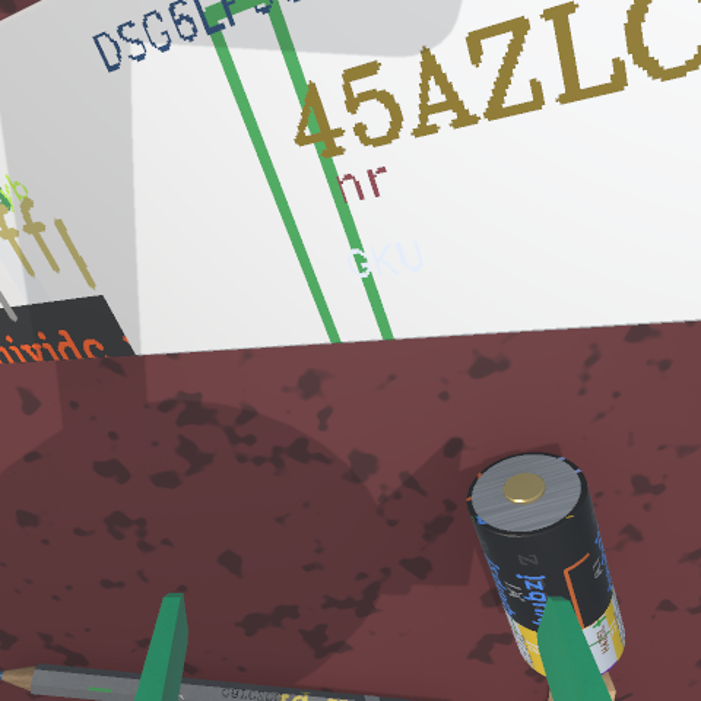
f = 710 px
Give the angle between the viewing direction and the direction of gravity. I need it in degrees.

29

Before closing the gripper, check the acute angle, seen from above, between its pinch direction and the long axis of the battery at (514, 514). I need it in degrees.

68

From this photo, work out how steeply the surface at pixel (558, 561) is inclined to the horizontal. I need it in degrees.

8

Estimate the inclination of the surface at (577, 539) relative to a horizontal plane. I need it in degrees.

32

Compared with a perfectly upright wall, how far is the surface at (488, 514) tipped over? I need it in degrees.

1

